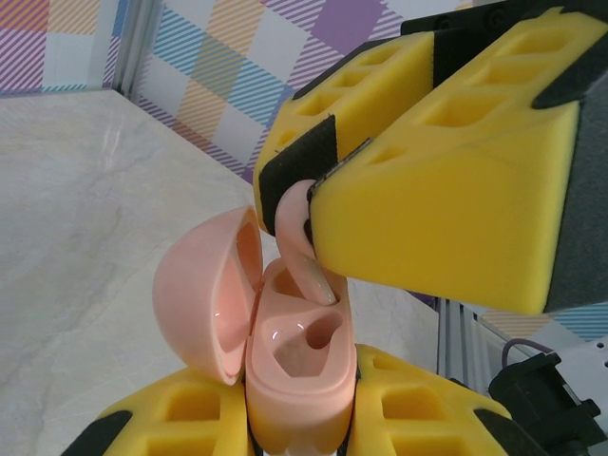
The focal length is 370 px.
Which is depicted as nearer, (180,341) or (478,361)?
(180,341)

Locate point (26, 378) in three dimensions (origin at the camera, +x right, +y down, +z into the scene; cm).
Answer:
(-20.3, 11.1, 27.4)

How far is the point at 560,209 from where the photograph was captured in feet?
0.163

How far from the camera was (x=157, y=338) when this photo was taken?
0.349 metres

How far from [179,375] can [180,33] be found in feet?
2.448

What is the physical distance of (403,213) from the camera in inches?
2.16

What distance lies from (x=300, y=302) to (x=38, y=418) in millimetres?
283

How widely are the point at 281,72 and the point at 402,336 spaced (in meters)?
0.474

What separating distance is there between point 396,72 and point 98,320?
342mm

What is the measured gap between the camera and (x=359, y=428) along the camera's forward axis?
0.184 ft

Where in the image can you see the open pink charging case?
[296,375]

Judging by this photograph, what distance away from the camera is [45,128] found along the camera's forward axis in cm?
50.5

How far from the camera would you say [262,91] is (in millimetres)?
669

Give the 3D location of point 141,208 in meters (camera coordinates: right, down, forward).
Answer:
(-0.201, -0.027, 0.476)

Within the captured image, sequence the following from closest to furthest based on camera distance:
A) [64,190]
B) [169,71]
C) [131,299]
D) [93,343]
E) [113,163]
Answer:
[93,343] < [131,299] < [64,190] < [113,163] < [169,71]

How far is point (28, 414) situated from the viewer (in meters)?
0.259

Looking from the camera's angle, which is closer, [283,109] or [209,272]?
[209,272]

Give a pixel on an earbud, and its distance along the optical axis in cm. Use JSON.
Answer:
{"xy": [294, 237], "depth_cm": 6.8}

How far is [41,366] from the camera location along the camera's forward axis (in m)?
0.285
